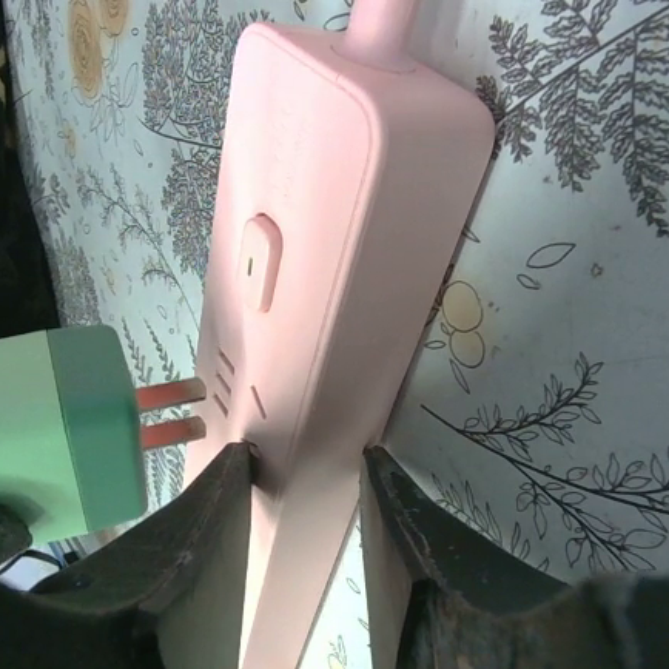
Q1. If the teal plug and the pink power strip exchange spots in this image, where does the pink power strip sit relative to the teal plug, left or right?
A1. Left.

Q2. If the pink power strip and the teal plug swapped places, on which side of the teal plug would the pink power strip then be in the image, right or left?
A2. Left.

